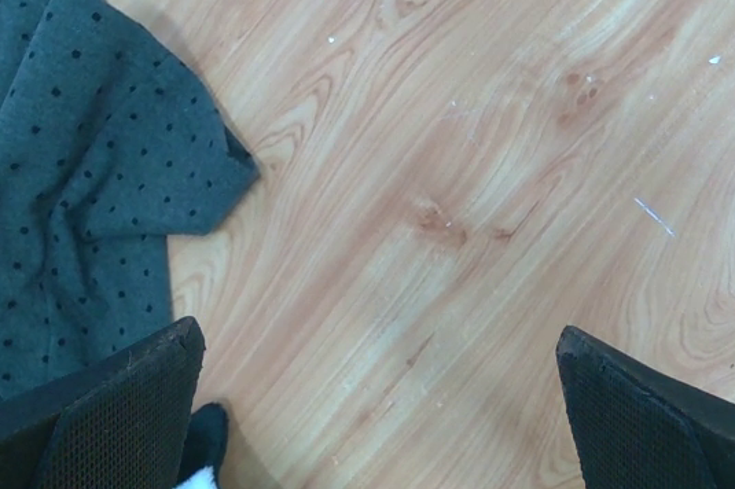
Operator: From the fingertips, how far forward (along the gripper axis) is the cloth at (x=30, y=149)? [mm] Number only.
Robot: 153
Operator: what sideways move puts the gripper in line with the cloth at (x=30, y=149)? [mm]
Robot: left: 181
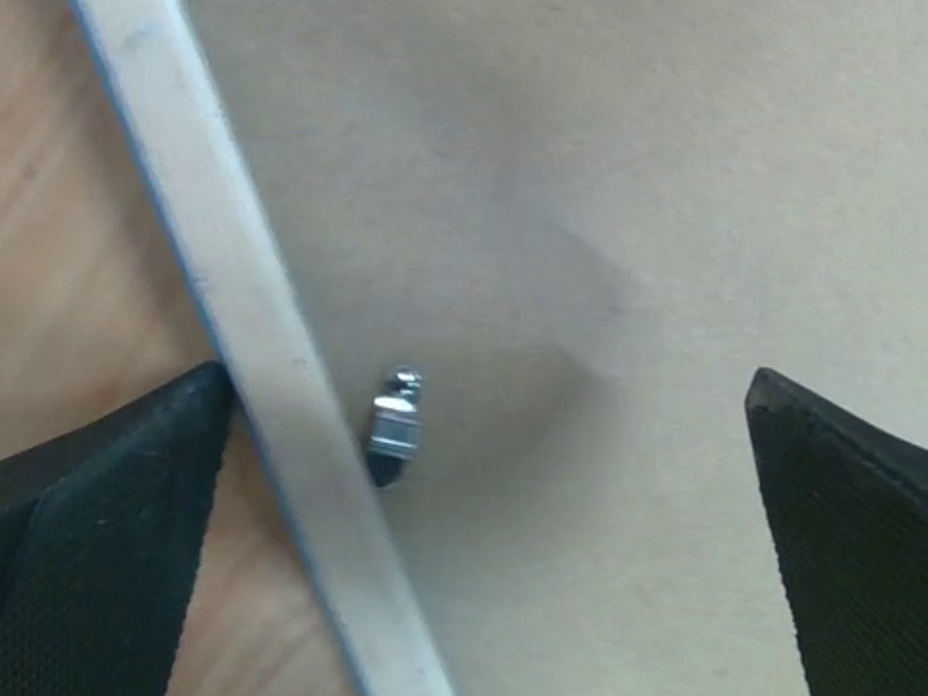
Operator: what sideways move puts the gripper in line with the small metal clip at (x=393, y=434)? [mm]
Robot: left: 19
